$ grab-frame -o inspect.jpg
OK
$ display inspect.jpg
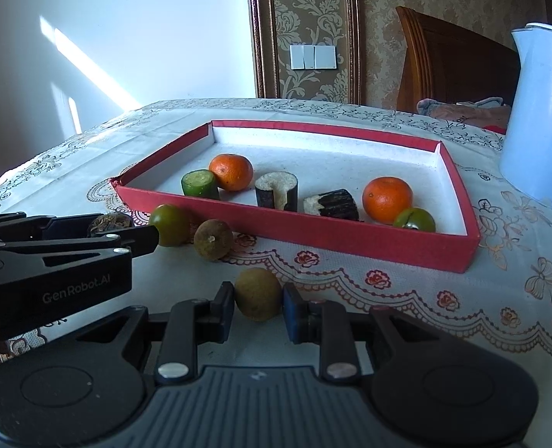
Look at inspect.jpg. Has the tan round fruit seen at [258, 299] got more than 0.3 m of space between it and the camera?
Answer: No.
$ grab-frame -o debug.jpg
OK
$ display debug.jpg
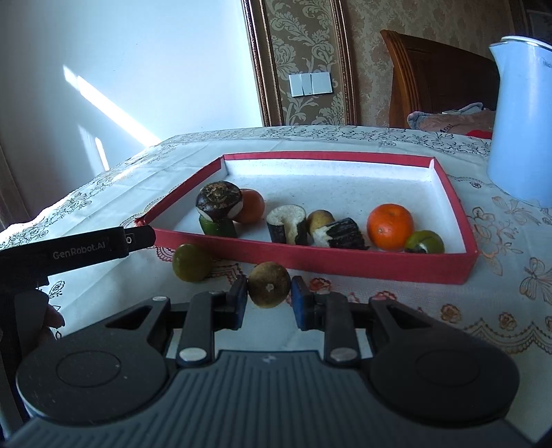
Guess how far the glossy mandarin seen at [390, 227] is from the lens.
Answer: 0.192 m.
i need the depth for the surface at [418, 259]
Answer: 0.155 m.
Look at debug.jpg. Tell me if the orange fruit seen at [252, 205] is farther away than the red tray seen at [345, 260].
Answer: Yes.
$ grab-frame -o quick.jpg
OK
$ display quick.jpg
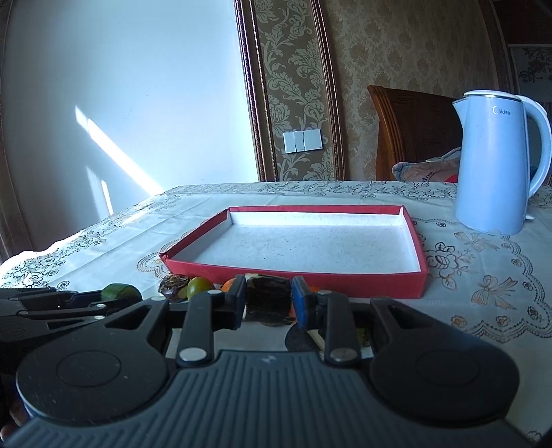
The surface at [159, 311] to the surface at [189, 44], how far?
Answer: 1.145 m.
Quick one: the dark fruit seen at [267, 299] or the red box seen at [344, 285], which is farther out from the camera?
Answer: The red box.
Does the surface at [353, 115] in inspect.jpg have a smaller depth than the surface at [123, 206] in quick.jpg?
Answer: Yes.
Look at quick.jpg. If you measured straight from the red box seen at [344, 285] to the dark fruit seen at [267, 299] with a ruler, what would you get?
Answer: 0.139 m.
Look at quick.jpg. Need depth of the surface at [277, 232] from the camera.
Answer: 0.430 m.
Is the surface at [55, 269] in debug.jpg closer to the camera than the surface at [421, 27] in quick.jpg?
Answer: Yes.
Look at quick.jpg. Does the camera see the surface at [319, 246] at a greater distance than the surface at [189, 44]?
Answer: No.
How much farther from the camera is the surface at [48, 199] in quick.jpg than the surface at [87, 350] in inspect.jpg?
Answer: 0.826 m.
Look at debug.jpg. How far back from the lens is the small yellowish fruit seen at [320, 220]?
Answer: 0.217 m.
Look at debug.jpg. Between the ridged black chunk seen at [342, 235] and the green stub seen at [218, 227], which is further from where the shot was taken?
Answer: The green stub.
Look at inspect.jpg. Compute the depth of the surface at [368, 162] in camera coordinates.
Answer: 0.323 m.
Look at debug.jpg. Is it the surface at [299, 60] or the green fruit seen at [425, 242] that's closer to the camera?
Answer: The green fruit seen at [425, 242].
